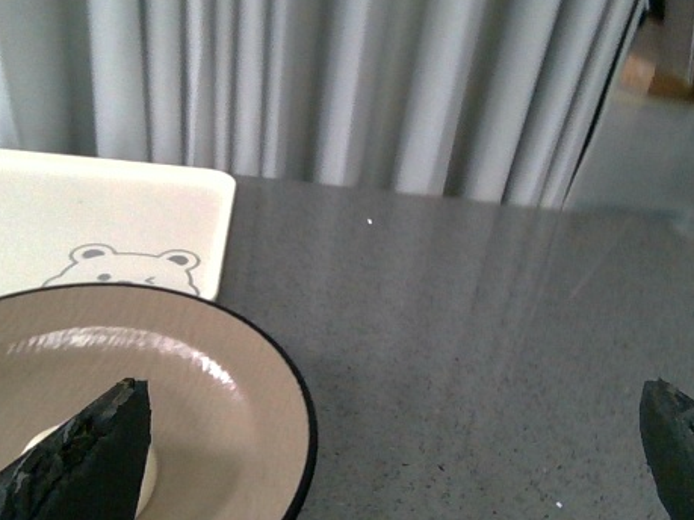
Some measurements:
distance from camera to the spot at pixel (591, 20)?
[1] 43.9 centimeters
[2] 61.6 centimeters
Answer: [2] 61.6 centimeters
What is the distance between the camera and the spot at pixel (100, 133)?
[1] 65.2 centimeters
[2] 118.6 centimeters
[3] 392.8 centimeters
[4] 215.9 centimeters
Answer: [1] 65.2 centimeters
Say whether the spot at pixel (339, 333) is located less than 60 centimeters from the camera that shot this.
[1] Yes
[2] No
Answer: [1] Yes
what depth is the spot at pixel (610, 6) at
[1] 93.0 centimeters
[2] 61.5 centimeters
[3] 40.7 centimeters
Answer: [2] 61.5 centimeters
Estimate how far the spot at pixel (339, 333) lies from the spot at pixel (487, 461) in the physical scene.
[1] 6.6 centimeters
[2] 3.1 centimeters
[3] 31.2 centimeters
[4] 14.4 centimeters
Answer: [4] 14.4 centimeters
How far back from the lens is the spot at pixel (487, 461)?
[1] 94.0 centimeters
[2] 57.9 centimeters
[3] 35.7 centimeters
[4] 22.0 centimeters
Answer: [3] 35.7 centimeters
